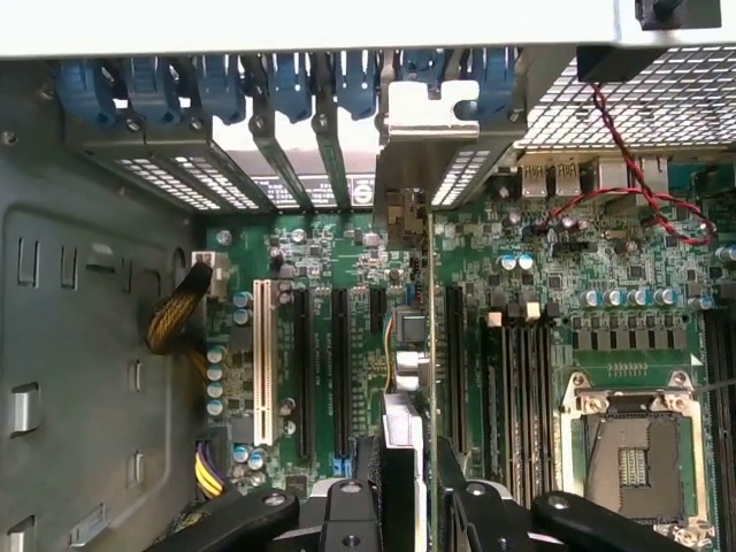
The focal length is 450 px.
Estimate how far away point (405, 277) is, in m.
0.253
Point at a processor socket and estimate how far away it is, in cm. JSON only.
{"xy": [633, 450], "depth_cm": 24.4}
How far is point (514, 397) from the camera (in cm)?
24.2
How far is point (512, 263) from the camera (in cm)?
24.3
